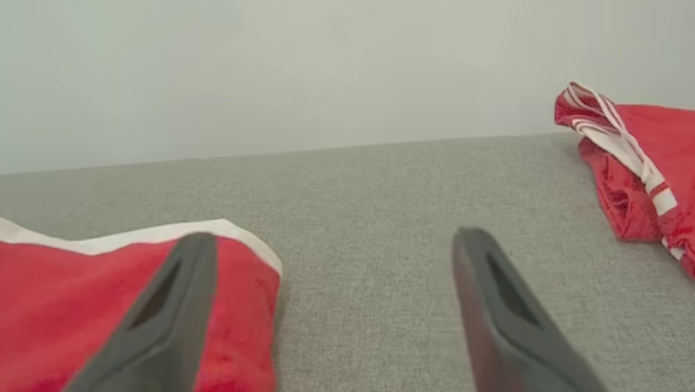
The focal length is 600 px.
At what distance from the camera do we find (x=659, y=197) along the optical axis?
0.298 meters

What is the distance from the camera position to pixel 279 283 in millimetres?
285

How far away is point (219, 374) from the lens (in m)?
0.217

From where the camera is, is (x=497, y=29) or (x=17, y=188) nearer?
(x=17, y=188)

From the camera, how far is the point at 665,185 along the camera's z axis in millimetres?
301

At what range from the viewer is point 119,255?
0.265m

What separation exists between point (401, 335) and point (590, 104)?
246mm

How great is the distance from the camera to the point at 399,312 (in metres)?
0.280

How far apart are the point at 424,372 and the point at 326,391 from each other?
1.65 inches

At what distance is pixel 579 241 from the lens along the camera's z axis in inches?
12.55

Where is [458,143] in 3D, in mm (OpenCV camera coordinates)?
(91, -43, 490)

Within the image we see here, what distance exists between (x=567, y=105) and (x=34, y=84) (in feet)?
1.885

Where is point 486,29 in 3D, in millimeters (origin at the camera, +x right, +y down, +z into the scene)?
(141, -168, 613)

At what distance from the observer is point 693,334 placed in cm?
24.9

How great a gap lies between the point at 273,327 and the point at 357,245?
0.256 feet

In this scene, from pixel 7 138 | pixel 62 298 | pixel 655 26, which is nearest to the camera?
pixel 62 298

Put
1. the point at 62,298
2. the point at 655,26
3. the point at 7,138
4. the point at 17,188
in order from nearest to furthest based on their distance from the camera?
the point at 62,298 → the point at 17,188 → the point at 655,26 → the point at 7,138

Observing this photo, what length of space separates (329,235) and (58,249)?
5.70 inches

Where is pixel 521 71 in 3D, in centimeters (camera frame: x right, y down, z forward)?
(18.1, -12.9, 62.6)

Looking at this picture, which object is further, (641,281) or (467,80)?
(467,80)

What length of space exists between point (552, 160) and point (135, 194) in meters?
0.297

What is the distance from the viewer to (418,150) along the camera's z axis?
475 mm

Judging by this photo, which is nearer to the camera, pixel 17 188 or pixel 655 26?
pixel 17 188
